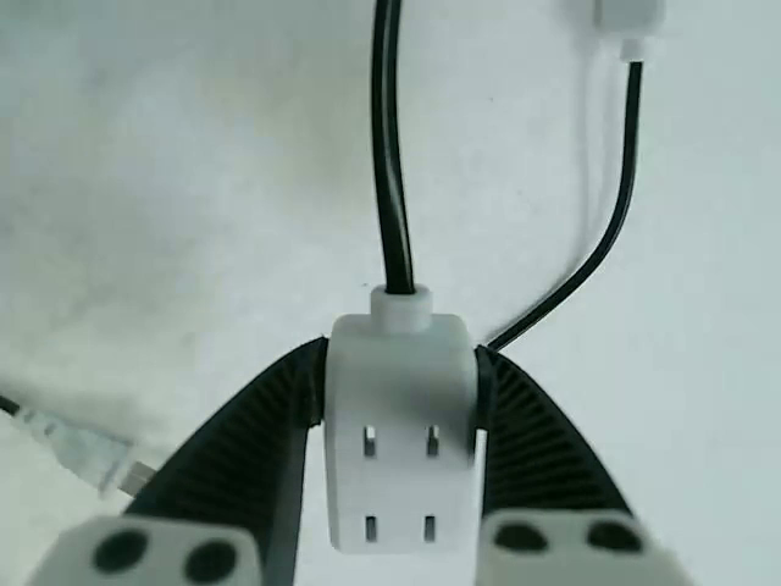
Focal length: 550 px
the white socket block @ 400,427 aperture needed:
3.2 cm
